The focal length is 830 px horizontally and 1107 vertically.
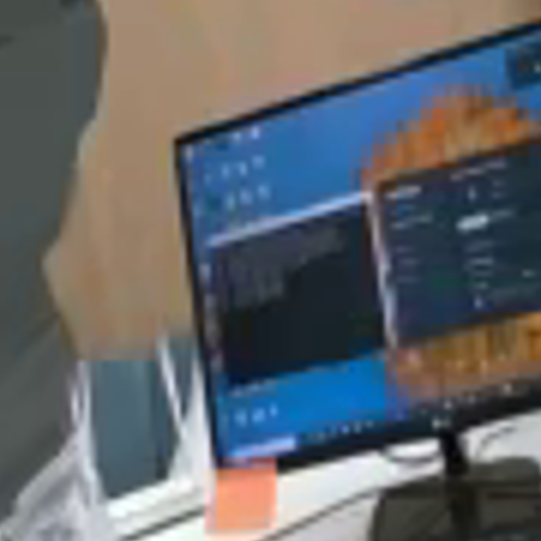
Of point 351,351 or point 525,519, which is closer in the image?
point 525,519

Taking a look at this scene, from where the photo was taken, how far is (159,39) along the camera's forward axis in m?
2.736

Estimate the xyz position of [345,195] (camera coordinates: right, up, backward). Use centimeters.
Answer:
(8.9, 6.6, -96.1)

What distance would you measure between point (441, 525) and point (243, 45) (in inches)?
78.43

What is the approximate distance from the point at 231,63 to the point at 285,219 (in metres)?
1.790

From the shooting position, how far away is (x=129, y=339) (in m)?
2.796

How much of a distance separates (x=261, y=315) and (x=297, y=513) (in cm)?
23.1

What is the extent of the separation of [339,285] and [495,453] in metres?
0.306

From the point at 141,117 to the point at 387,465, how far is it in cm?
181.0

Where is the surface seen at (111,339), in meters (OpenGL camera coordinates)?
(-0.520, -0.172, -2.804)

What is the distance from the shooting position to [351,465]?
1.205 metres

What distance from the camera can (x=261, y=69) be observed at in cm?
269.1

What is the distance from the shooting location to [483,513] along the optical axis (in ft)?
2.856

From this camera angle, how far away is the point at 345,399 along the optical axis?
94.8 centimetres

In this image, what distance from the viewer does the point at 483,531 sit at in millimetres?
823

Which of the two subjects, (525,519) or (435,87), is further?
(435,87)

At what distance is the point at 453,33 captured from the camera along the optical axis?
260.0 cm

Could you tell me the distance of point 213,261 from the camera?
100.4 cm

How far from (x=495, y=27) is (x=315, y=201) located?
71.76 inches

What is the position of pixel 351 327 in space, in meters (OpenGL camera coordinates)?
(0.095, -0.050, -0.951)

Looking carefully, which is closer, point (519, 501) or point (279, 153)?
point (519, 501)
